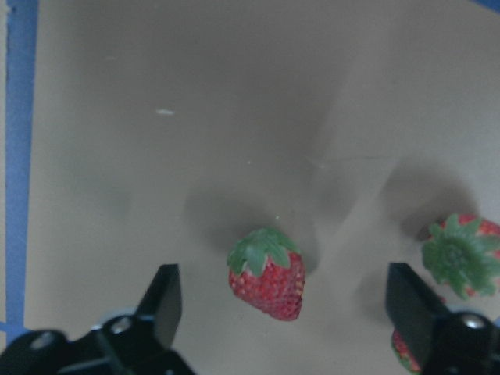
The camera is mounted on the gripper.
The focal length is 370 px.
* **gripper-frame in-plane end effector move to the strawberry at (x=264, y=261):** 8mm left, then 14mm up
